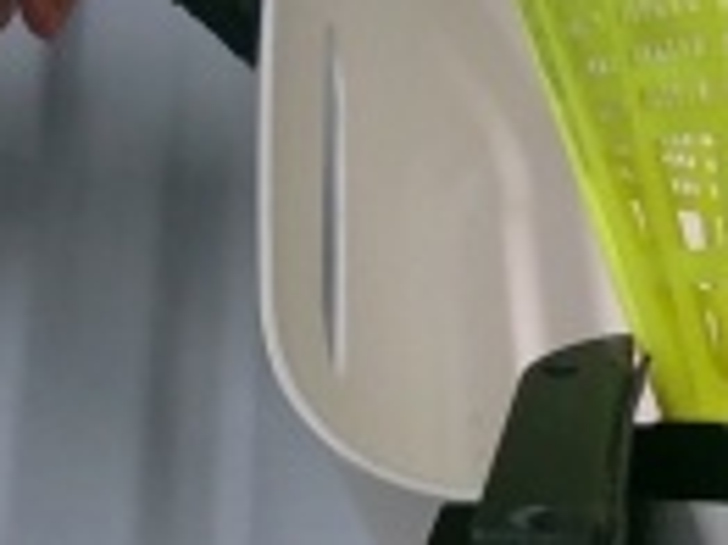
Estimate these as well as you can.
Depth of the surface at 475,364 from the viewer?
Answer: Roughly 34.1 cm from the viewpoint.
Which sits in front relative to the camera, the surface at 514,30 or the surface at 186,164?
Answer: Should be the surface at 514,30.
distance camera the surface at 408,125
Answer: Close to 32.7 cm.
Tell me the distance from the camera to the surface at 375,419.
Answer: 26.6 cm.
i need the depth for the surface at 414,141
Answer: Roughly 33.0 cm.
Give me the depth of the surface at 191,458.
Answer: It's 34.7 cm away.
